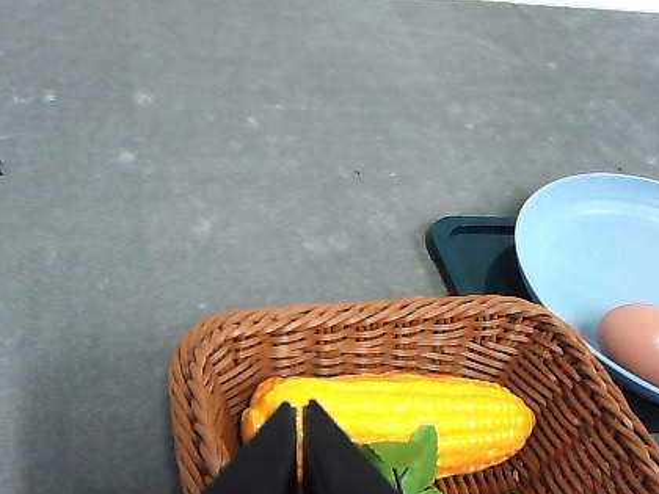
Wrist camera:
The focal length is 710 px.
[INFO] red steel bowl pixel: Red steel bowl not found
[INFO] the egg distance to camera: 39.8 centimeters
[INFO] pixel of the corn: [391, 413]
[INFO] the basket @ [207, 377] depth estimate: 29.0 centimeters
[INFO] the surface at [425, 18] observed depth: 74.8 centimeters
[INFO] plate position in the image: [618, 250]
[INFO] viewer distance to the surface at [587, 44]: 78.0 centimeters
